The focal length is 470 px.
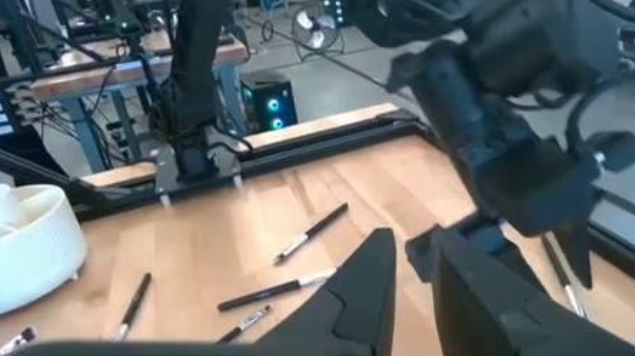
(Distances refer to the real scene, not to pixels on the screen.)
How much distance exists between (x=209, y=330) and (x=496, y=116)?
324 millimetres

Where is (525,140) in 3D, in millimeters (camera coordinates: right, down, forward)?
(140, -25, 300)

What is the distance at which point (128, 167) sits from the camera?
0.88 meters

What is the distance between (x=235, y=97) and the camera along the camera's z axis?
2.08 m

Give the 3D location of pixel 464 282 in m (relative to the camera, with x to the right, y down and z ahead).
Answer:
(0.025, 0.018, 0.078)

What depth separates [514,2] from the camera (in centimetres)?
26.2

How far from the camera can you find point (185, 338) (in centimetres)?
44.8

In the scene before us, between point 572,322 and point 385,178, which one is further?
point 385,178

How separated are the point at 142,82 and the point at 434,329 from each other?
178.1 centimetres

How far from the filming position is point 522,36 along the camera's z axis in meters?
0.26

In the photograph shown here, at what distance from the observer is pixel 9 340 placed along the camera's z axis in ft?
1.61

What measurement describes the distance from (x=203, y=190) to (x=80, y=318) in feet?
0.86

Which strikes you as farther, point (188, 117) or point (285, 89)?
point (285, 89)

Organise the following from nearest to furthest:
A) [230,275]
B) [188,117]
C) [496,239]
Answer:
1. [496,239]
2. [230,275]
3. [188,117]

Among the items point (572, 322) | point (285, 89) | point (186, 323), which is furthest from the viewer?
point (285, 89)

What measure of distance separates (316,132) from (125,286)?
41.8 cm

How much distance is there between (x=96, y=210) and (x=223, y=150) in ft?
0.66

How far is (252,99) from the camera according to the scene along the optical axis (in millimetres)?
2818

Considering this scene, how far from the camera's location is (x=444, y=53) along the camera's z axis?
30.4 cm

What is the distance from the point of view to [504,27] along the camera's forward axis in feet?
0.88

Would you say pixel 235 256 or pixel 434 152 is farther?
pixel 434 152

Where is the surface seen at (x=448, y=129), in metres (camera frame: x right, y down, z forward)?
(0.091, -0.034, 0.315)

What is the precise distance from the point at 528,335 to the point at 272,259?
1.611 feet
